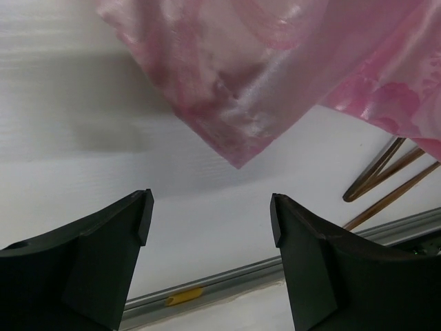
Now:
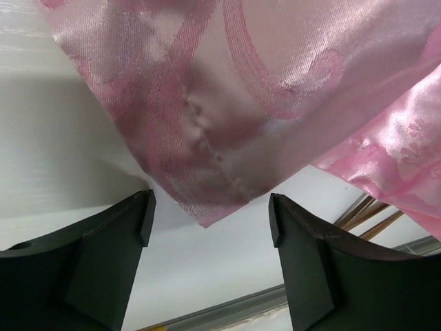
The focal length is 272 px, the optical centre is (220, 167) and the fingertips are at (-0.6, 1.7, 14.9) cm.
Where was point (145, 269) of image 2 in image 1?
[182, 231]
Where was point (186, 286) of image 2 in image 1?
[220, 246]
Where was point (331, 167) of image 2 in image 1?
[348, 108]
